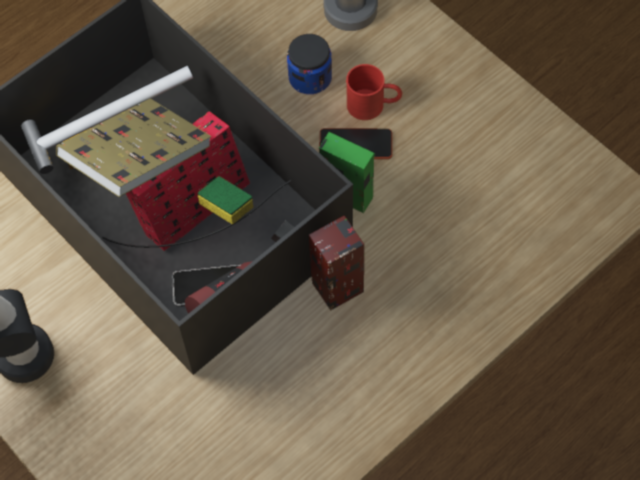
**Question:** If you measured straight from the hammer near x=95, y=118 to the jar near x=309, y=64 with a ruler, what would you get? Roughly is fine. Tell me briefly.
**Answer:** Straight line: 43 cm.

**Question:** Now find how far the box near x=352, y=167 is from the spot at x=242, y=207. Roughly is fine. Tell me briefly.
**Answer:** Just about 22 cm.

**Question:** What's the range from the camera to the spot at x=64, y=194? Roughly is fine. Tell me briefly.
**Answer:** Around 260 cm.

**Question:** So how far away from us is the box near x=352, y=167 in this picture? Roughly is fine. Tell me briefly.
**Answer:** Roughly 244 cm from the viewpoint.

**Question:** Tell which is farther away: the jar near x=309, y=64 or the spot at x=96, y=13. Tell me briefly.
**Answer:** The more distant is the spot at x=96, y=13.

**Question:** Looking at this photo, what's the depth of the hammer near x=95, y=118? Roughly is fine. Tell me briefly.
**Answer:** 249 cm from the camera.

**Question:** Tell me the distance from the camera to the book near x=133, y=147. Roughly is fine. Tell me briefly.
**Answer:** Close to 238 cm.

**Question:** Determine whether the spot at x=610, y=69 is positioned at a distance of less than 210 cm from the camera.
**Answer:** No.

